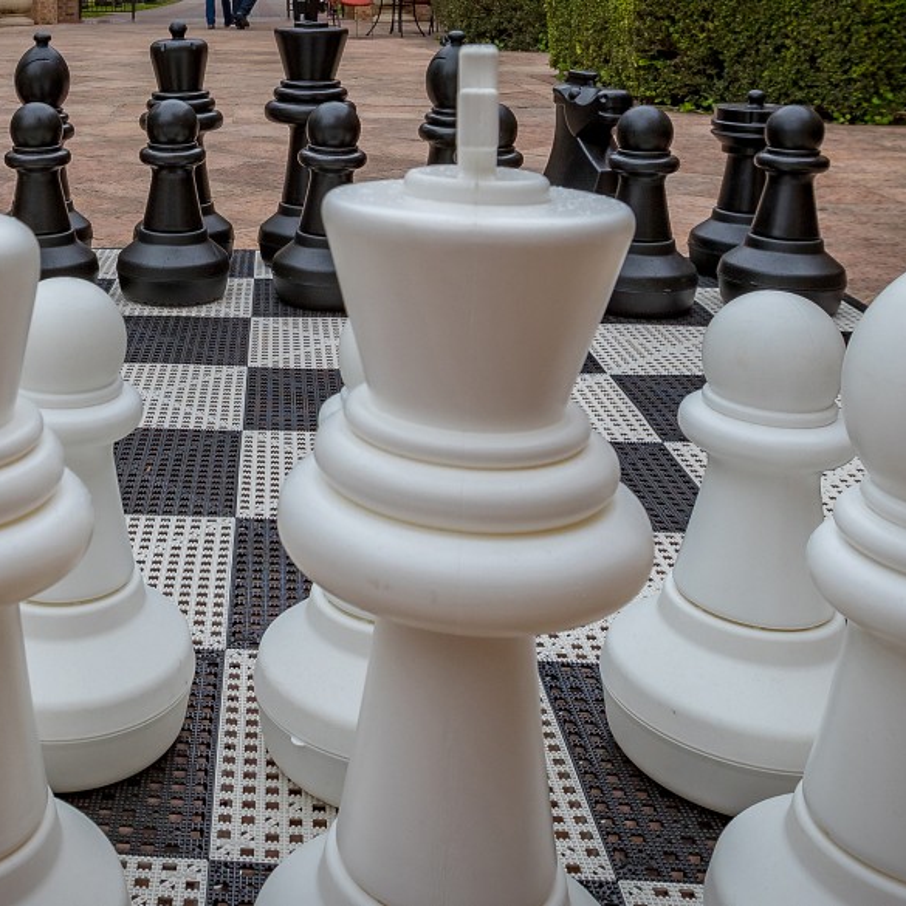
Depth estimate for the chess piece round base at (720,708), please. Depth: 141.4 centimeters.
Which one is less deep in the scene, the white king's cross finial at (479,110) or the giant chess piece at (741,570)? Closer: the white king's cross finial
